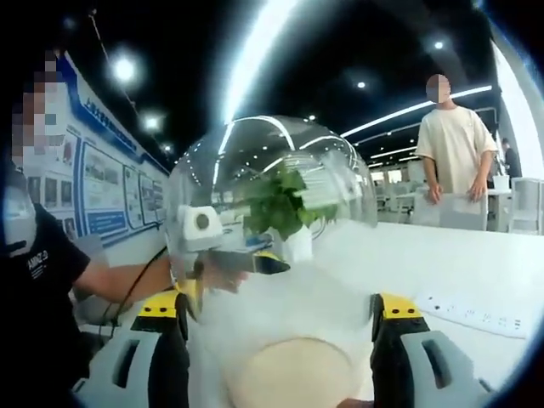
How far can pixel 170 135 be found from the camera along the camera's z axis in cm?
318.6

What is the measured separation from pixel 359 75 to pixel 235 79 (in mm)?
1958

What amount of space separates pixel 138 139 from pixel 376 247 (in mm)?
4092

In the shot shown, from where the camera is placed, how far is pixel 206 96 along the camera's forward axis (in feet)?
7.621

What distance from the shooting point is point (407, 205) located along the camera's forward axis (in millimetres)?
2957

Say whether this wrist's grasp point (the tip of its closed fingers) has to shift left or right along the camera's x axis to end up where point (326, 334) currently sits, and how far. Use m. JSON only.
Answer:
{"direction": "right", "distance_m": 0.064}

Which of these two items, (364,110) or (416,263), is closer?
(416,263)

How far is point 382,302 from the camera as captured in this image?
0.078 metres

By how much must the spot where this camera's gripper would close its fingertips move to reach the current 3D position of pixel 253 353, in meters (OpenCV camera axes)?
(-0.049, 0.149, 0.064)

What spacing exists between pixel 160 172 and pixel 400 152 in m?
7.159

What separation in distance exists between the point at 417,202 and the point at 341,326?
98.0 cm

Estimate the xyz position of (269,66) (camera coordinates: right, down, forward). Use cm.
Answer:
(-14.8, -205.5, 197.9)

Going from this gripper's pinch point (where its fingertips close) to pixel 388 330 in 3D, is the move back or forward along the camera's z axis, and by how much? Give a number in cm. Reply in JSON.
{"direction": "back", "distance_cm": 7.1}

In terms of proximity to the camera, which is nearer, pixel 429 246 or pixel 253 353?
pixel 253 353

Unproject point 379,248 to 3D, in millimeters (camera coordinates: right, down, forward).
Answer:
(367, 145, 580)

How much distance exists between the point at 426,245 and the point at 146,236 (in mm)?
3862

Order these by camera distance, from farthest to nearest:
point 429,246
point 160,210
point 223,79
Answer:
point 160,210, point 223,79, point 429,246

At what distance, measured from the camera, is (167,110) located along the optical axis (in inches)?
92.81

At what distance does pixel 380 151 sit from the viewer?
4.906 meters

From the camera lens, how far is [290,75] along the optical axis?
219.0 cm

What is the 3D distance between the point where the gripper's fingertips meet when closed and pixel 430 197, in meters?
1.055

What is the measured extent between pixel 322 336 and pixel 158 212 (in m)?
4.672

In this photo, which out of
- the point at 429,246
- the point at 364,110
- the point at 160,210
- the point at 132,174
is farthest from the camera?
the point at 160,210

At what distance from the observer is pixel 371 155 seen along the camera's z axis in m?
5.196

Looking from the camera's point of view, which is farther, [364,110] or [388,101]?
[364,110]

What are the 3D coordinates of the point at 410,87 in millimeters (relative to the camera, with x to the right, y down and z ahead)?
(2393, -2237, 2026)

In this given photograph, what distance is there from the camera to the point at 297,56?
1794 mm
